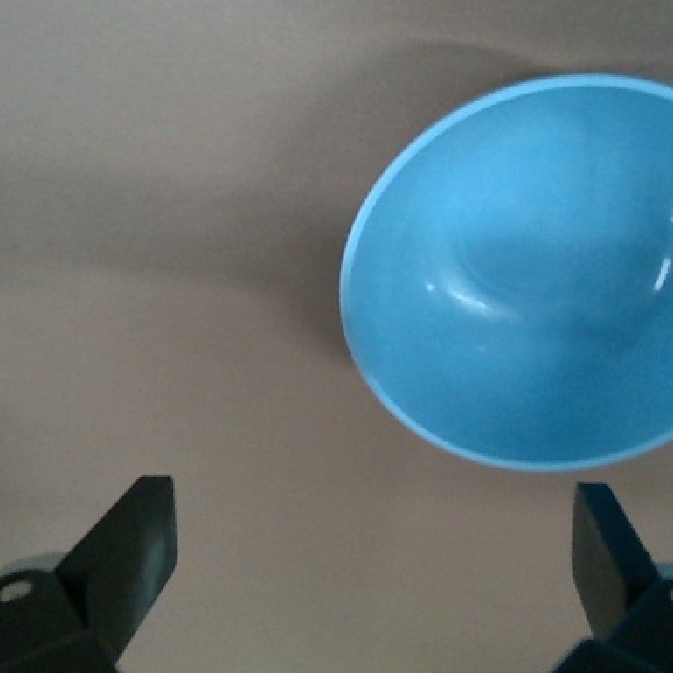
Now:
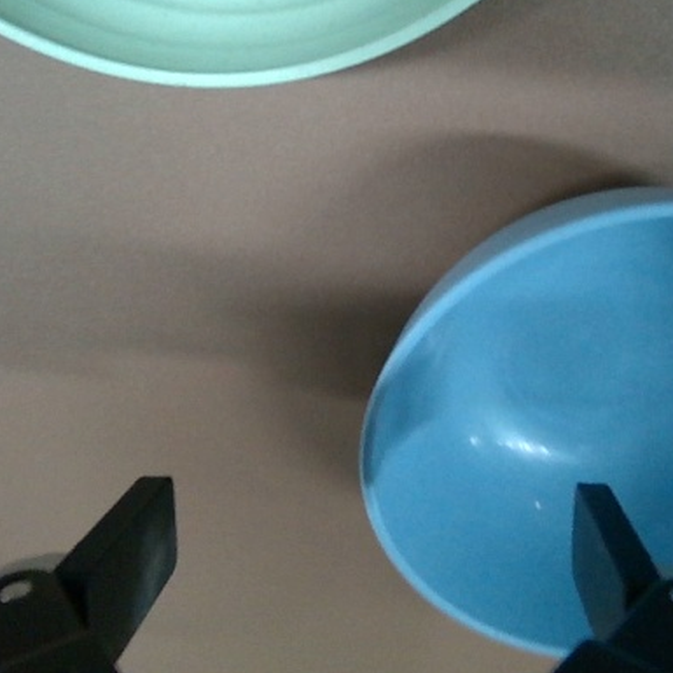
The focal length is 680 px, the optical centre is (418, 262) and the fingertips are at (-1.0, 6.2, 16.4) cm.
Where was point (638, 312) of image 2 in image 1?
[558, 178]
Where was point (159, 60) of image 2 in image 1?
out of view
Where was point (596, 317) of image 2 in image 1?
[526, 185]
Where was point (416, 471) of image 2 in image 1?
[384, 311]
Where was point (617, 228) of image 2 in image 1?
[535, 96]
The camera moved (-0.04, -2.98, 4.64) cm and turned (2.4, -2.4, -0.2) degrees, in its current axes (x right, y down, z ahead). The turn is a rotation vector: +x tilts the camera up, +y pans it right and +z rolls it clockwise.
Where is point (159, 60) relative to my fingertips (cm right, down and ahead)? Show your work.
Match in image 1: out of view, so can't triangulate
Depth by eye: about 15.3 cm
Right of the camera = (x - centre x) * depth / focal length = (159 - 418) * 15.3 / 680 = -5.8 cm
Down from the camera = (y - centre y) * depth / focal length = (60 - 262) * 15.3 / 680 = -4.5 cm
From the fingertips = (right, down, depth) - fingertips = (-5.8, -4.5, 15.3) - (-1.0, 6.2, 16.4) = (-4.8, -10.7, -1.1) cm
Would the fingertips close on that exact spot? no
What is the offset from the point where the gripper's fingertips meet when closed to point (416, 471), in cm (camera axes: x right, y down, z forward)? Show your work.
Match in image 1: (384, 311)
Lens distortion: small
Without the rotation = (384, 311) rotated by (-2.4, 2.4, 0.2) degrees = (412, 340)
Disparity in y = 340 - 471 = -131 px
Pixels from centre = 340 - 262 = 78 px
Depth = (focal length * move down - pixels from centre * move ahead) / disparity = (680 * (-2.98) - 78 * 4.64) / (-131) = (-2026.4 - 361.92) / (-131) = -2388.32 / (-131) = 18.2 cm
Right of the camera = (x - centre x) * depth / focal length = (416 - 418) * 18.2 / 680 = -0.1 cm
Down from the camera = (y - centre y) * depth / focal length = (471 - 262) * 18.2 / 680 = 5.6 cm
From the fingertips = (right, down, depth) - fingertips = (-0.1, 5.6, 18.2) - (-1.0, 6.2, 16.4) = (0.9, -0.6, 1.8) cm
Would the fingertips close on that exact spot? no
